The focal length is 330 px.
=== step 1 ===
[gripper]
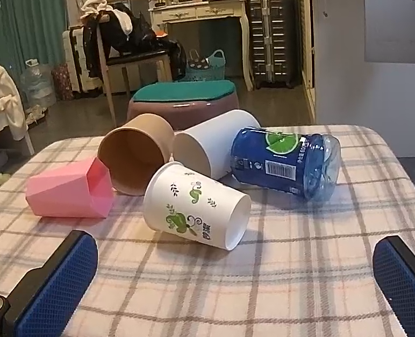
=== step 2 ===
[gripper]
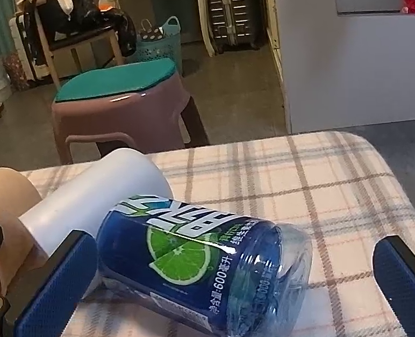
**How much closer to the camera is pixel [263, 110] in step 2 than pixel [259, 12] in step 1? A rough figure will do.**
0.7 meters

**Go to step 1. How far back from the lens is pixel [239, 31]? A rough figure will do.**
2.4 meters

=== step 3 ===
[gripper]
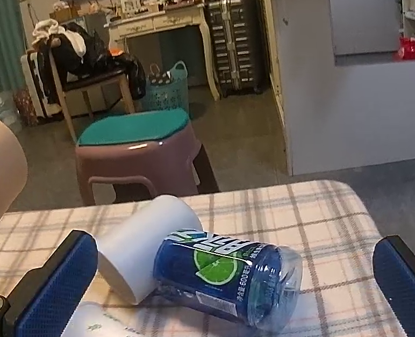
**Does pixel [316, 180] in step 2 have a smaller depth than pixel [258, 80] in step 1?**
yes

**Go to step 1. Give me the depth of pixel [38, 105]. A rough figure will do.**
2.7 meters

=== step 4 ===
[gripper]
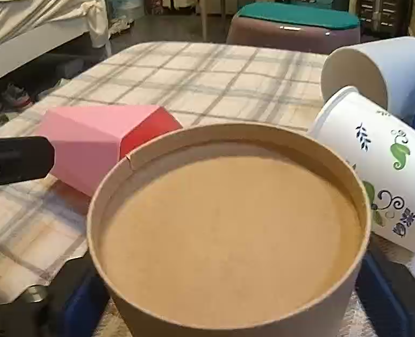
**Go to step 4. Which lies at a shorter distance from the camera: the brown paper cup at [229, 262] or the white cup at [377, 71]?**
the brown paper cup

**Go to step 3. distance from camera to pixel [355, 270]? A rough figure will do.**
0.3 meters

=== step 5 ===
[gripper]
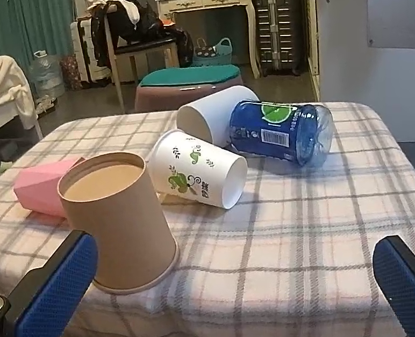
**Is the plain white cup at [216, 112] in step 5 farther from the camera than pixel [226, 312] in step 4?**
yes

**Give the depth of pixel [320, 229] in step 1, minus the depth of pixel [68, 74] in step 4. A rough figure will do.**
-1.4 meters

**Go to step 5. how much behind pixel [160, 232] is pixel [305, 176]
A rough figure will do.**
0.1 meters

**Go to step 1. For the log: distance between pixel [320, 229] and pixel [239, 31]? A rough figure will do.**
2.4 meters

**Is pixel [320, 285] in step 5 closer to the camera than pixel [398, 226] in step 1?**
yes

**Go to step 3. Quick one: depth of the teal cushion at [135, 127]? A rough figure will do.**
0.9 meters

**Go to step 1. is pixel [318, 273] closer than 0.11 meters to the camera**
no

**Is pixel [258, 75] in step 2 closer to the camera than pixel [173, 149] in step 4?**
no

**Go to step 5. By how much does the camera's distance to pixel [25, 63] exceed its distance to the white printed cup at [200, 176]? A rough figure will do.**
3.1 meters

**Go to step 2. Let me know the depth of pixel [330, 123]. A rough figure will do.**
1.2 meters

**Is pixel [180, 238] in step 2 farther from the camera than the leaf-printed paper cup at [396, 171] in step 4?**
yes

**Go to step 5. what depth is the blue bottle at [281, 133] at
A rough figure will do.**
0.4 meters

